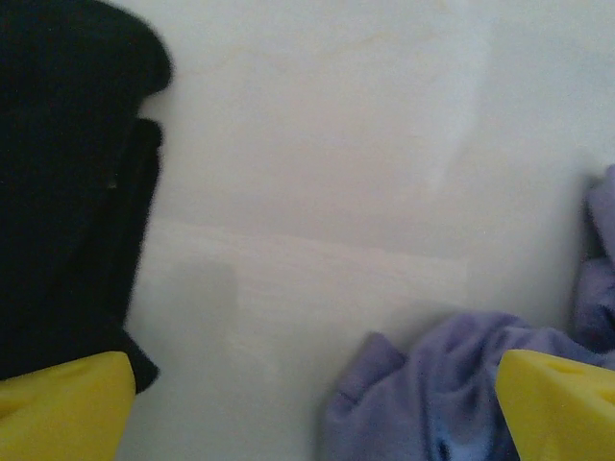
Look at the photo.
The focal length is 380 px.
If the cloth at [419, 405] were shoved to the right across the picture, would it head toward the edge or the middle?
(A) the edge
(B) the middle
(A) the edge
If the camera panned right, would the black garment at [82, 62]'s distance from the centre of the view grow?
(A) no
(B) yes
(B) yes
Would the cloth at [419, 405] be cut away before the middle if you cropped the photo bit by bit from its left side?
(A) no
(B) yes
(A) no
